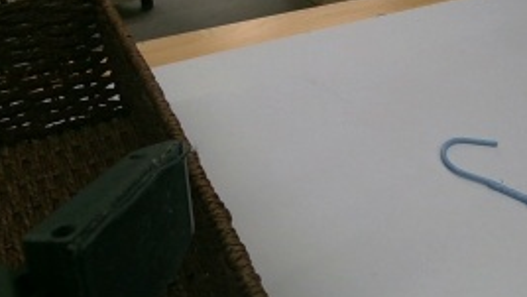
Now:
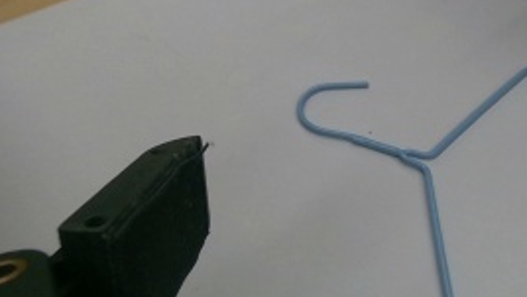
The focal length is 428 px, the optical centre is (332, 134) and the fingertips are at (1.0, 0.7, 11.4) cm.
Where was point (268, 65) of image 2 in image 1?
[413, 117]
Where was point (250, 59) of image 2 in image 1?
[398, 111]
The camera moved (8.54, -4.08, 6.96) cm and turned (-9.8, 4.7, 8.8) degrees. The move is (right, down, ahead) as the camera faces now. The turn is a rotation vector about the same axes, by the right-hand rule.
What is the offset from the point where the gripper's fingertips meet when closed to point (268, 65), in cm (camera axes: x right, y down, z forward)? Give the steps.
In image 1: (413, 117)
Lens distortion: small
Without the rotation = (413, 117) rotated by (9.8, -4.7, -8.8) degrees = (369, 34)
Parallax in x = 369 - 268 = 101 px
Pixels from centre = 369 - 332 = 37 px
Depth = (focal length * move right - pixels from centre * move ahead) / parallax = (428 * 8.54 - 37 * 6.96) / 101 = (3655.12 - 257.52) / 101 = 3397.6 / 101 = 33.6 cm
Right of the camera = (x - centre x) * depth / focal length = (268 - 332) * 33.6 / 428 = -5.0 cm
Down from the camera = (y - centre y) * depth / focal length = (65 - 134) * 33.6 / 428 = -5.4 cm
Offset = (right, down, depth) - fingertips = (-5.0, -5.4, 33.6) - (1.0, 0.7, 11.4) = (-6.0, -6.1, 22.2) cm
If I closed now, would that point be between the fingertips? no
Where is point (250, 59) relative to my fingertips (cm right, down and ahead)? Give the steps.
In image 1: (398, 111)
Lens distortion: small
Without the rotation = (398, 111) rotated by (9.8, -4.7, -8.8) degrees = (354, 30)
Parallax in x = 354 - 250 = 104 px
Pixels from centre = 354 - 332 = 22 px
Depth = (focal length * move right - pixels from centre * move ahead) / parallax = (428 * 8.54 - 22 * 6.96) / 104 = (3655.12 - 153.12) / 104 = 3502 / 104 = 33.7 cm
Right of the camera = (x - centre x) * depth / focal length = (250 - 332) * 33.7 / 428 = -6.5 cm
Down from the camera = (y - centre y) * depth / focal length = (59 - 134) * 33.7 / 428 = -5.9 cm
Offset = (right, down, depth) - fingertips = (-6.5, -5.9, 33.7) - (1.0, 0.7, 11.4) = (-7.5, -6.6, 22.3) cm
If I closed now, would that point be between the fingertips? no
